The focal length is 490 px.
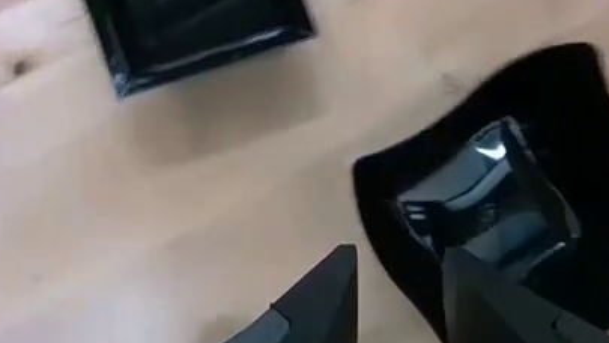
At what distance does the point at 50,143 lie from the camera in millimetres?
169

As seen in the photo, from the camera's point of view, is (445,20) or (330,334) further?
(445,20)

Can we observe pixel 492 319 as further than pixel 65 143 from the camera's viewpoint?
No

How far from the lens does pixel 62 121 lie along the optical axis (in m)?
0.169

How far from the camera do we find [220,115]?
6.70 inches

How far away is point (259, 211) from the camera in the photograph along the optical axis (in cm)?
17.1

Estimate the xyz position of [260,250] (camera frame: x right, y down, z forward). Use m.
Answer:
(-0.015, 0.027, 0.171)

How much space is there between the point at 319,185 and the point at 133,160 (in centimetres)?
6.2

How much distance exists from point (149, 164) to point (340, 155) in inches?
2.52

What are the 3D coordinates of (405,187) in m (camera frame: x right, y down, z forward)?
(0.036, 0.006, 0.170)

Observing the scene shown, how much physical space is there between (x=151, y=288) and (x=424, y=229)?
0.314 feet

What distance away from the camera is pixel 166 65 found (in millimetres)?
158

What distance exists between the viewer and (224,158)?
0.170 meters

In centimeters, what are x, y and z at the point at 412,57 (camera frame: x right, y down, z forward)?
(3.9, -4.0, 17.2)

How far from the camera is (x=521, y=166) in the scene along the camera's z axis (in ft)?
0.544

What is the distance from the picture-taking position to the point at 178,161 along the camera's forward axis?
0.170m

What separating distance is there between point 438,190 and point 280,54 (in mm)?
72

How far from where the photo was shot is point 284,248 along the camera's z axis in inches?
6.74

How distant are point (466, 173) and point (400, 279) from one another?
0.045 meters

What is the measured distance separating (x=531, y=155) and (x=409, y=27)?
2.48 inches

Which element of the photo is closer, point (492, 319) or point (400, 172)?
point (492, 319)
